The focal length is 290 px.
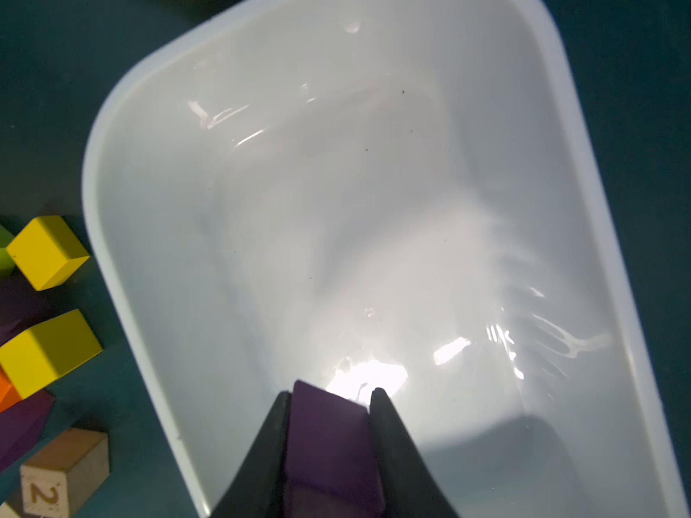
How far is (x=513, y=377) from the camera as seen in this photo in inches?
6.56

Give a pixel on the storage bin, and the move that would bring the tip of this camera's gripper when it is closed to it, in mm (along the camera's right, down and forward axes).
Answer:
(125, 135), offset (-76, -89, 3)

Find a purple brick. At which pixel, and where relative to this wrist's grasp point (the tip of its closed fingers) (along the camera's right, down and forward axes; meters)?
(332,443), offset (0.003, -0.002, -0.021)

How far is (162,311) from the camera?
0.379ft

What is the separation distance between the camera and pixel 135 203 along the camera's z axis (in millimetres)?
111

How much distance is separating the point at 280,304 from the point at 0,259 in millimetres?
175

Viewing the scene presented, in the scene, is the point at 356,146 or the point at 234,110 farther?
the point at 356,146

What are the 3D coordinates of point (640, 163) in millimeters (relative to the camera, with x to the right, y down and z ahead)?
(142, -43, 149)

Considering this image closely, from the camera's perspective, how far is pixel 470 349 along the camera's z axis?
166 mm

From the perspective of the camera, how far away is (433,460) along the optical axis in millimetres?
176

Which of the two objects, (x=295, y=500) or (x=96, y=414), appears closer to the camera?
(x=295, y=500)

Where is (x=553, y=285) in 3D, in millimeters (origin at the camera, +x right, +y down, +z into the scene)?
(82, 9, 122)

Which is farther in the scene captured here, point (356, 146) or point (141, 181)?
point (356, 146)

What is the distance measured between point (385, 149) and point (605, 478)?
157 millimetres

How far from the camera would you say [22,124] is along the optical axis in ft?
0.52

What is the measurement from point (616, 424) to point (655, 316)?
8.1 centimetres

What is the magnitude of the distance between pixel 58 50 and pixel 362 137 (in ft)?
0.60

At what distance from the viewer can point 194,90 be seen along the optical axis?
10.7 cm

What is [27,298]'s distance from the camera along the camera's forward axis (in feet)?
0.55
